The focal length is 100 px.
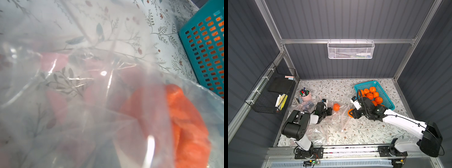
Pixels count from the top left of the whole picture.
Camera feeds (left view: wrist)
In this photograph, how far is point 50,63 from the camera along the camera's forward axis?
0.293 ft

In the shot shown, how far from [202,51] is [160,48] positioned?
11.6cm

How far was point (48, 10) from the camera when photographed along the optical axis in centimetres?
10.0

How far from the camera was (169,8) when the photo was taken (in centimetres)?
29.3

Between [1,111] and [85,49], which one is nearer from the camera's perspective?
[1,111]

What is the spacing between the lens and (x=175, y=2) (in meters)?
0.34

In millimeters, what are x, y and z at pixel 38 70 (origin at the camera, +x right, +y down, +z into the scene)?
(-62, -10, 83)

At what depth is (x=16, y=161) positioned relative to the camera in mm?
63

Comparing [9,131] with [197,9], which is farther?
[197,9]

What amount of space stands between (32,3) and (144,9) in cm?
20.0

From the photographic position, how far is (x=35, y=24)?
90mm

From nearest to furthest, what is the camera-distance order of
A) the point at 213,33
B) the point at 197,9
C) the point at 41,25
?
the point at 41,25, the point at 213,33, the point at 197,9

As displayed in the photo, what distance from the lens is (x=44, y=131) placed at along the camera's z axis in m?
0.07

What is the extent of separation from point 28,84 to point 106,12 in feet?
0.44

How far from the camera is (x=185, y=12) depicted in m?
0.38

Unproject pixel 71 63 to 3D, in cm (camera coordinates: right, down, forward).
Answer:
(-4.1, -2.0, 10.0)

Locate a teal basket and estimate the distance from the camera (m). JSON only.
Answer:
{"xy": [212, 17], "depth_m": 0.217}

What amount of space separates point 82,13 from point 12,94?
4.25 inches
